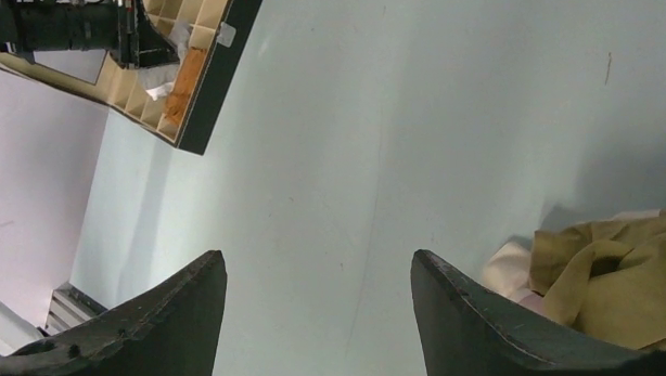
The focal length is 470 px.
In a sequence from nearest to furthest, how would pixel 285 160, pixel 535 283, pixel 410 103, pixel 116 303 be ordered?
pixel 535 283, pixel 410 103, pixel 285 160, pixel 116 303

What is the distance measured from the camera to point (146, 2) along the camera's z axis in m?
0.769

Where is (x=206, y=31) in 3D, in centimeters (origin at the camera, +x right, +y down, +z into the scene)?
(-17.5, -21.6, 64.7)

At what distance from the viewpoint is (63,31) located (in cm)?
55.3

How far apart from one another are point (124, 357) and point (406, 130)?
1.389 feet

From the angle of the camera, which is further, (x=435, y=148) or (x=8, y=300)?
(x=8, y=300)

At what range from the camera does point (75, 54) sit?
77.7cm

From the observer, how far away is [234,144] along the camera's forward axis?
2.102ft

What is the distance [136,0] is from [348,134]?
327 mm

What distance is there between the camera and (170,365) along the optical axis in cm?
8.9

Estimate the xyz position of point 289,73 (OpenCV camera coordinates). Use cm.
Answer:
(-5.6, -14.5, 59.7)

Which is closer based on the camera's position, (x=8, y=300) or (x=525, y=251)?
(x=525, y=251)

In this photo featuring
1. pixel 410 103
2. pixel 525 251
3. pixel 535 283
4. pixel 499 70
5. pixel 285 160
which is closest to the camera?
pixel 535 283

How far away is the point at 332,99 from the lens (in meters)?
0.542

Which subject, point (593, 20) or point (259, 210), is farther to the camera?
point (259, 210)

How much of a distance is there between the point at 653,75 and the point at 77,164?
3.115 feet

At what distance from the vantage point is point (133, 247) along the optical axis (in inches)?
29.99

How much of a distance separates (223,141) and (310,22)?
0.658 feet

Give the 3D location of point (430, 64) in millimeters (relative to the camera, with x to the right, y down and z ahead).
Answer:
(96, -122, 469)

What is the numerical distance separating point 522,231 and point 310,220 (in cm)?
23.0

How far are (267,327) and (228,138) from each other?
0.883ft

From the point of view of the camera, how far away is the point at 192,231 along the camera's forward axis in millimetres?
664

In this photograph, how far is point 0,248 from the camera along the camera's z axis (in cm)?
84.5
